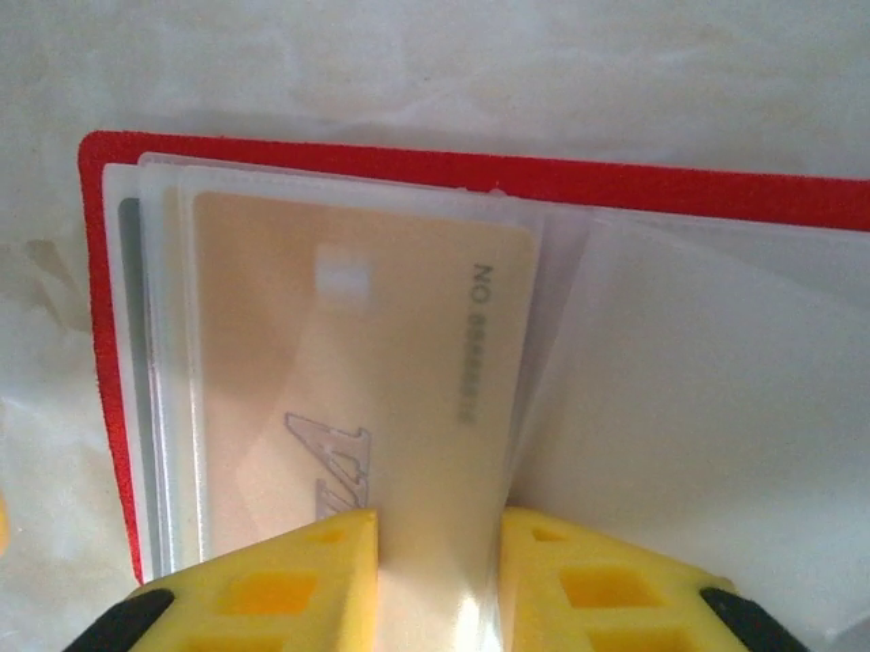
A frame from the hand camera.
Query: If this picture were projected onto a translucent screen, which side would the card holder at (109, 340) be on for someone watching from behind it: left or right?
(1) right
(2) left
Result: 1
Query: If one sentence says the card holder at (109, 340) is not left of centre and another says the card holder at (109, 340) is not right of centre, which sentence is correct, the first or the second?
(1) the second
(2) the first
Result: 1
